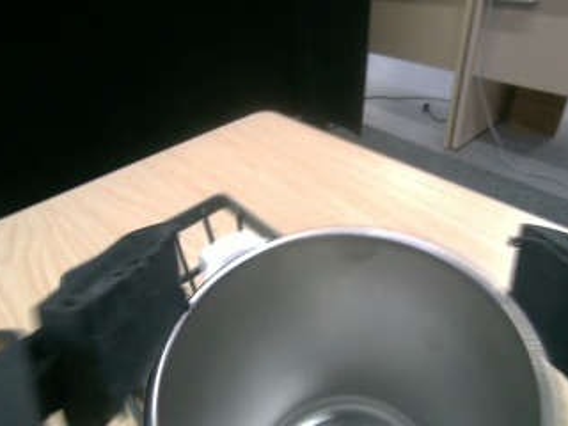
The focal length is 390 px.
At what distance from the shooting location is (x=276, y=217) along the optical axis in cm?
36.8

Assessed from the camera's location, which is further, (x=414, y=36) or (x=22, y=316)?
(x=414, y=36)

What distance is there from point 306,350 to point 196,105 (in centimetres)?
96.4

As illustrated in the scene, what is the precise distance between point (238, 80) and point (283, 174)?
72.6 centimetres

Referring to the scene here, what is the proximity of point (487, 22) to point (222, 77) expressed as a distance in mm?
975

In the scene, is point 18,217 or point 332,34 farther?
point 332,34

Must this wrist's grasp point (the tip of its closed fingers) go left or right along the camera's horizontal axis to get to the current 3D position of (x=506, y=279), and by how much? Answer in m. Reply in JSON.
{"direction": "right", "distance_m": 0.151}

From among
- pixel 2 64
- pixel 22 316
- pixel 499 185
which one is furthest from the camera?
pixel 499 185

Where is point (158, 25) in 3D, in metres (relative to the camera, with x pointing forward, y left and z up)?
(0.859, 0.273, 0.411)

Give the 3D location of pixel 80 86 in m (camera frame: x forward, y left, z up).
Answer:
(0.812, 0.414, 0.260)

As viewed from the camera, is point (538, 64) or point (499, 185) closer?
point (538, 64)

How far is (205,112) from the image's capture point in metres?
1.034

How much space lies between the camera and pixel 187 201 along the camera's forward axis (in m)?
0.405

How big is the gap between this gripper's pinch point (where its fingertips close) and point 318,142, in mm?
376

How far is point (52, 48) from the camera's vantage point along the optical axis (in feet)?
2.471

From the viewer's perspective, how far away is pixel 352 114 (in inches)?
55.35

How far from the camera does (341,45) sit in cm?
124.9

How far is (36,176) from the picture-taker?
2.737 ft

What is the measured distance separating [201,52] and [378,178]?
28.29 inches

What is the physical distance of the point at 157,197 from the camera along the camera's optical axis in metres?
0.414

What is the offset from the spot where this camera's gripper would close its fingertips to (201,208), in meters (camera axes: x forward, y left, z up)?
(0.106, 0.061, 0.009)

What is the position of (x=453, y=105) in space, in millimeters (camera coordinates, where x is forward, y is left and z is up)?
(1530, -693, 439)

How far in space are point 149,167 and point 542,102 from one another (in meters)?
1.776

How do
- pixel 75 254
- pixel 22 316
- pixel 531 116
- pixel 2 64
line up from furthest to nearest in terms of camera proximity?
1. pixel 531 116
2. pixel 2 64
3. pixel 75 254
4. pixel 22 316

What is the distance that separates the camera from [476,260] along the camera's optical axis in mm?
297

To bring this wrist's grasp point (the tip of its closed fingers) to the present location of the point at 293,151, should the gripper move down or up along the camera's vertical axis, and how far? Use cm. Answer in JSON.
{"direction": "up", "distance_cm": 8.0}

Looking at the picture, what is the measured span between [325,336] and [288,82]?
1153mm
